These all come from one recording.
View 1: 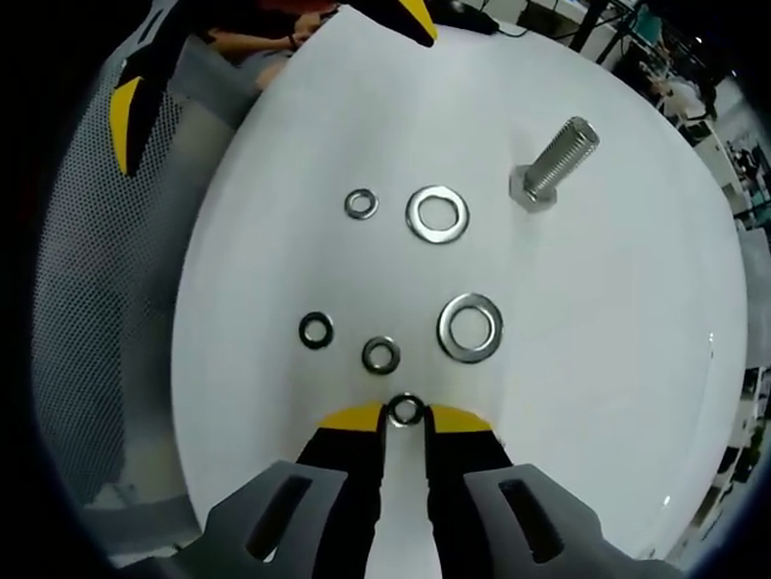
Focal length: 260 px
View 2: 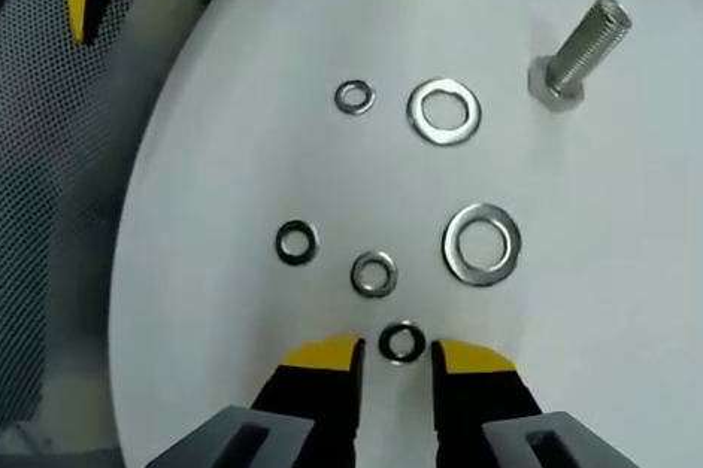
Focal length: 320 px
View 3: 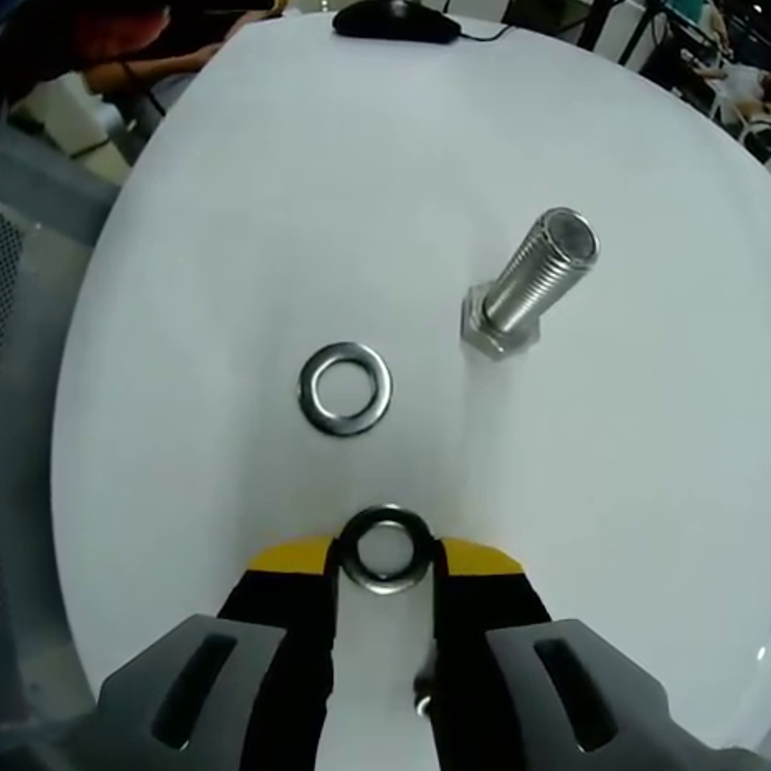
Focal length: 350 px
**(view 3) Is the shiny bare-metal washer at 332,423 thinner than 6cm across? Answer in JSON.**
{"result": true}

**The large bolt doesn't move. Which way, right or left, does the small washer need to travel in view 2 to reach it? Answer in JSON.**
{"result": "right"}

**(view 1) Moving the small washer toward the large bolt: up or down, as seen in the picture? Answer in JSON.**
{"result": "up"}

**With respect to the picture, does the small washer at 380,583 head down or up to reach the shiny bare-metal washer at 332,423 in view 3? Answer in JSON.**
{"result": "up"}

